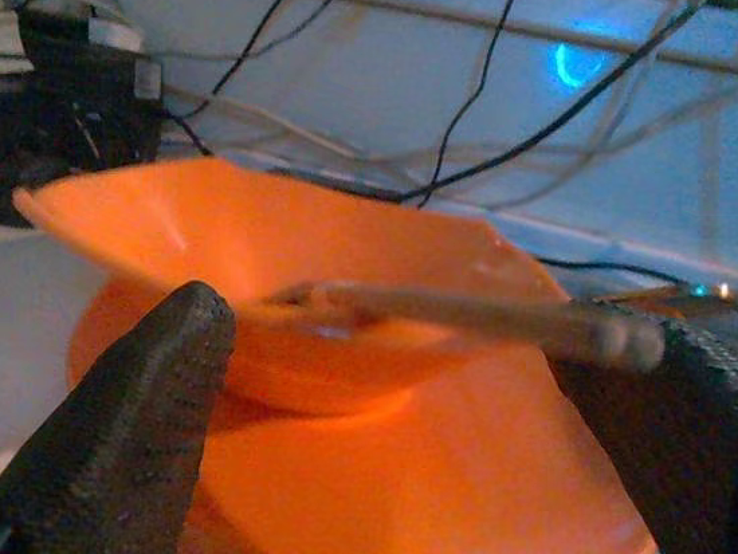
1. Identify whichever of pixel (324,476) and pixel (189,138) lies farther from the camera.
Pixel (189,138)
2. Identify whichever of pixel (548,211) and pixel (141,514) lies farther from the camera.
Pixel (548,211)
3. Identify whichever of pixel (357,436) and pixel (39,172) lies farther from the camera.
Pixel (39,172)
